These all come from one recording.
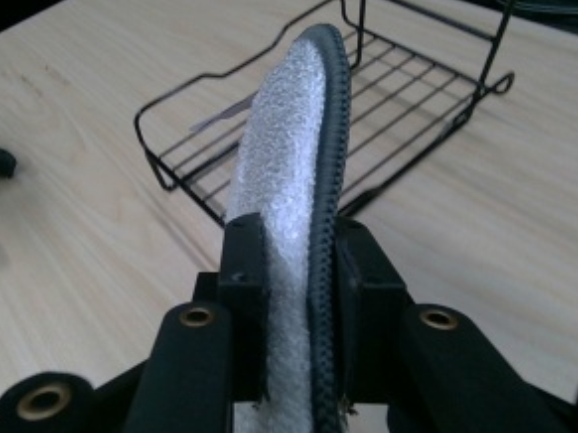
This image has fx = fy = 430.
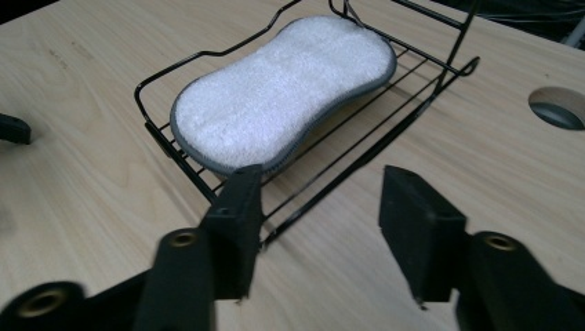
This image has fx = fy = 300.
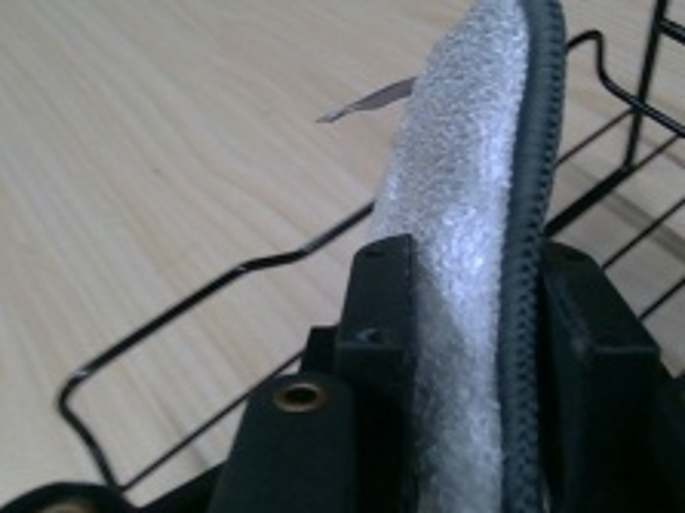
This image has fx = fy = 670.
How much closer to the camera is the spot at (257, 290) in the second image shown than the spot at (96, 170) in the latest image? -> 11.9 cm
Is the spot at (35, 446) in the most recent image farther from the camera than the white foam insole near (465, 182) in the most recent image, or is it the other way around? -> the spot at (35, 446) in the most recent image
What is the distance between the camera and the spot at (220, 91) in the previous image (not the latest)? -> 18.9 cm
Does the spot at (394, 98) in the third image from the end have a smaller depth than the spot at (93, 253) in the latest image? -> no
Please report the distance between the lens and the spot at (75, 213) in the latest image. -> 28.3 cm
